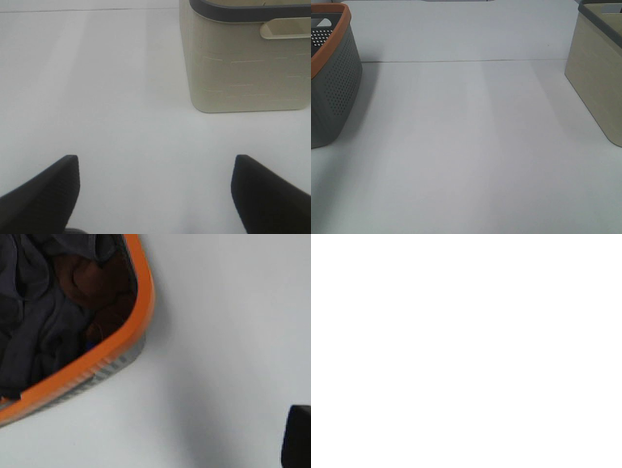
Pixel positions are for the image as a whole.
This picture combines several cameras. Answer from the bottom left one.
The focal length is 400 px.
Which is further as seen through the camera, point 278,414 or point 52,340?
point 278,414

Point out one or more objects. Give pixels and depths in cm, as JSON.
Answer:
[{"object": "brown cloth", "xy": [97, 284], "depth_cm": 36.5}]

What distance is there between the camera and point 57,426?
449 millimetres

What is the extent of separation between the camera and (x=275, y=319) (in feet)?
1.502

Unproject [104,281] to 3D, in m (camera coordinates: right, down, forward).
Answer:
(-0.047, -0.064, 0.365)

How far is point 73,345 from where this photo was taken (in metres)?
0.382

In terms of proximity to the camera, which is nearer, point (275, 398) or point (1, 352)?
point (1, 352)

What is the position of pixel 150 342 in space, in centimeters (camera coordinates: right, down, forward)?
(-0.6, -0.9, 45.9)

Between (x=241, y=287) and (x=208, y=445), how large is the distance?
18.1cm

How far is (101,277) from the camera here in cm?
36.3

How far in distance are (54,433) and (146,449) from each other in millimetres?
105

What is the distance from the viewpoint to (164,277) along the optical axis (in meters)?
0.470

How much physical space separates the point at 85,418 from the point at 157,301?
6.21 inches

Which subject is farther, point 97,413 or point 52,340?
point 97,413

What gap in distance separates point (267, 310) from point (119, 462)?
235 mm

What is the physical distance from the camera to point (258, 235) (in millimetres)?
474

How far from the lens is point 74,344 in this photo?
38.2 cm

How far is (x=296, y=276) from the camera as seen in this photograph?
1.524 ft
